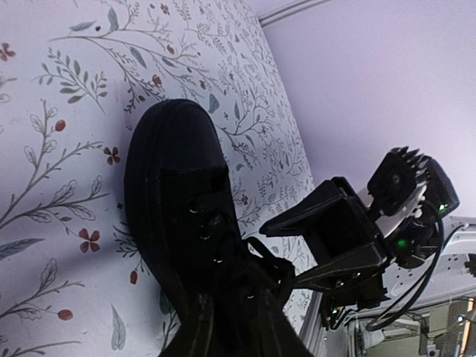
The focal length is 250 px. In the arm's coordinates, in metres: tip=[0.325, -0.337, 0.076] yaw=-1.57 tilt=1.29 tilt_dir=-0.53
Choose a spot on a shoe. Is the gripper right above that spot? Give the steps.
Shoe: pixel (227, 291)
Where the gripper would land: (125, 297)
Gap right in the picture ≈ 0.037 m
Gap up in the picture ≈ 0.008 m
Picture right, in the arm's axes = (cos(yaw), sin(yaw)) = (cos(-1.57), sin(-1.57)) = (0.001, -1.000)
Picture up, in the arm's axes = (-sin(yaw), cos(yaw)) = (1.000, 0.001)
Move = gap right × picture right + gap up × picture up = 0.037 × (0.001, -1.000) + 0.008 × (1.000, 0.001) = (0.008, -0.037) m
Target = tip + move = (0.325, -0.337) + (0.008, -0.037) = (0.333, -0.374) m
Distance to move = √(0.008² + (-0.037)²) = 0.038 m
Lined up (within 0.02 m)? 0.038 ≥ 0.02, so no
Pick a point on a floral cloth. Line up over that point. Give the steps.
Floral cloth: pixel (86, 63)
Where the gripper would land: (125, 297)
Gap right in the picture ≈ -0.073 m
Gap up in the picture ≈ 0.130 m
Picture right, in the arm's axes = (cos(yaw), sin(yaw)) = (cos(-1.57), sin(-1.57)) = (0.001, -1.000)
Picture up, in the arm's axes = (-sin(yaw), cos(yaw)) = (1.000, 0.001)
Move = gap right × picture right + gap up × picture up = -0.073 × (0.001, -1.000) + 0.130 × (1.000, 0.001) = (0.130, 0.073) m
Target = tip + move = (0.325, -0.337) + (0.130, 0.073) = (0.455, -0.264) m
Distance to move = √(0.130² + 0.073²) = 0.149 m
Already lined up (within 0.02 m)? 0.149 ≥ 0.02, so no
